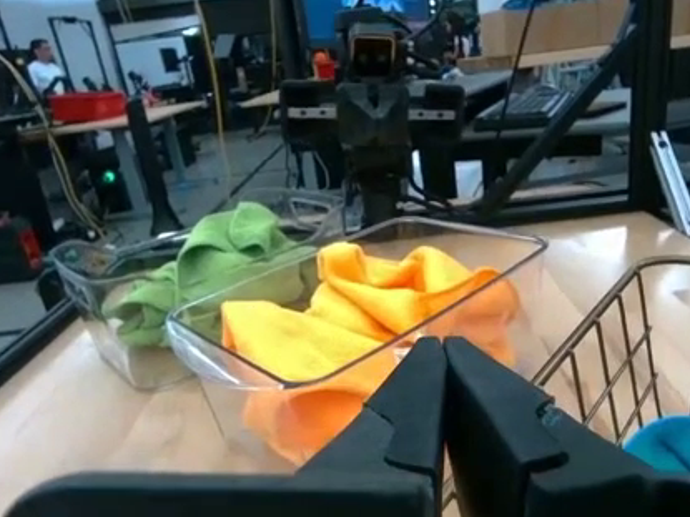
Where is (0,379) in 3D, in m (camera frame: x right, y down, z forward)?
(-0.324, 0.115, 0.531)

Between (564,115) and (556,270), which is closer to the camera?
(556,270)

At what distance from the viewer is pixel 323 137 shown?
58.0 centimetres

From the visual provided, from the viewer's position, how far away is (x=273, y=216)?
0.57 m

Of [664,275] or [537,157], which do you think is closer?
[664,275]

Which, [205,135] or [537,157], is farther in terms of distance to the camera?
[205,135]

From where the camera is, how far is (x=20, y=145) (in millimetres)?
4079

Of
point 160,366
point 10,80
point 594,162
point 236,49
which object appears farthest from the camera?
point 236,49

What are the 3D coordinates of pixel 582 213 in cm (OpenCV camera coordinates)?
(33.1, -6.3, 72.4)

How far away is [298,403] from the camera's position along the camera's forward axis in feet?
0.89

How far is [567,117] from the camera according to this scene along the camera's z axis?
67.5 centimetres

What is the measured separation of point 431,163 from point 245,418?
3.104 feet

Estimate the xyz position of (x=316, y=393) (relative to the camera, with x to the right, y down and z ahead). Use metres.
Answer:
(-0.014, 0.067, 0.268)

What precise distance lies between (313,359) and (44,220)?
432.4 centimetres

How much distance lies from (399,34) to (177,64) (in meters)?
5.13

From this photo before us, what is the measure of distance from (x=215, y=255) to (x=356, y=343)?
0.764 ft

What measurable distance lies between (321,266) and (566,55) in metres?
2.10

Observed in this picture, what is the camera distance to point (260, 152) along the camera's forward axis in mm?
5445

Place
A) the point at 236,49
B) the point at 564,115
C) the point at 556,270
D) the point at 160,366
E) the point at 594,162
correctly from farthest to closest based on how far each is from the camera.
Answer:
the point at 236,49, the point at 594,162, the point at 564,115, the point at 556,270, the point at 160,366

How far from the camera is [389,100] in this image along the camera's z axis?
1.768 feet

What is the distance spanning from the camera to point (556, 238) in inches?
26.28

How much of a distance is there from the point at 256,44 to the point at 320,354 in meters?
5.33

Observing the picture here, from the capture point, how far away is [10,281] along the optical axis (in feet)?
12.43
